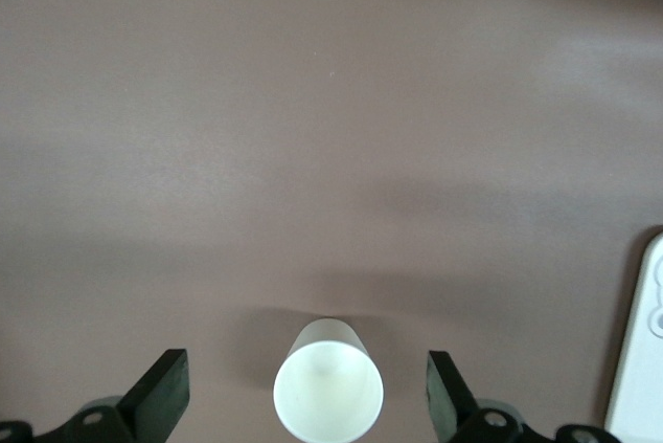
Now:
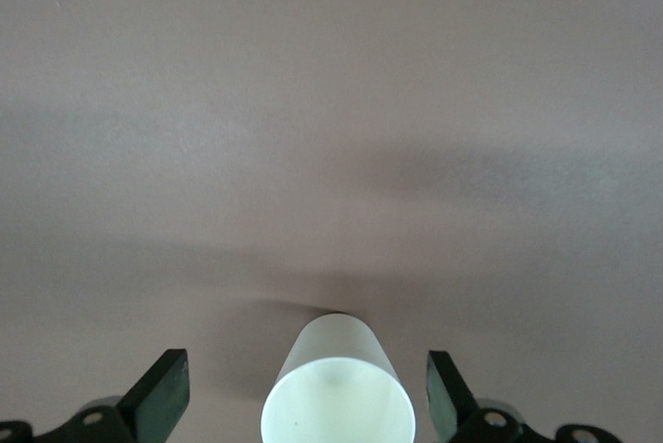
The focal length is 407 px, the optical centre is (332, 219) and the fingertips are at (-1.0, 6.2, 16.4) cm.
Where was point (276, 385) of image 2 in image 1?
[283, 363]
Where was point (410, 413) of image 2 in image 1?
[380, 390]
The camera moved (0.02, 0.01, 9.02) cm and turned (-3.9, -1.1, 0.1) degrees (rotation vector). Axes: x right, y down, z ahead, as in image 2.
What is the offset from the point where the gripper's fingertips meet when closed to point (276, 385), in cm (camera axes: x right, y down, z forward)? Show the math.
In image 1: (283, 363)
Lens distortion: small
Corrected for the turn = (283, 363) rotated by (3.9, 1.1, -0.1) degrees = (292, 332)
Disparity in y = 332 − 385 = -53 px
Pixels from centre = 332 − 219 = 113 px
Depth = (focal length × move down − pixels from centre × move ahead) / disparity = (407 × 0.01 − 113 × 9.02) / (-53) = (4.07 − 1019.26) / (-53) = -1015.19 / (-53) = 19.2 cm
Right of the camera = (x − centre x) × depth / focal length = (276 − 332) × 19.2 / 407 = -2.6 cm
Down from the camera = (y − centre y) × depth / focal length = (385 − 219) × 19.2 / 407 = 7.8 cm
From the fingertips = (right, down, depth) − fingertips = (-2.6, 7.8, 19.2) − (-1.0, 6.2, 16.4) = (-1.6, 1.6, 2.8) cm
Between the fingers? no
